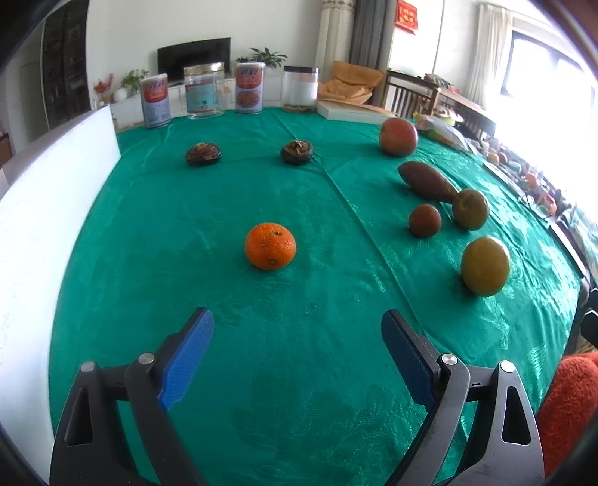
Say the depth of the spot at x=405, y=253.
7.1 in.

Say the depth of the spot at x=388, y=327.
4.1 in.

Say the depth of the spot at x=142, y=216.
7.4 in.

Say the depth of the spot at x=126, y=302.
5.0 in.

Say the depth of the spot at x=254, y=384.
4.1 in.

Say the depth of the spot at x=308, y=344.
4.9 in.

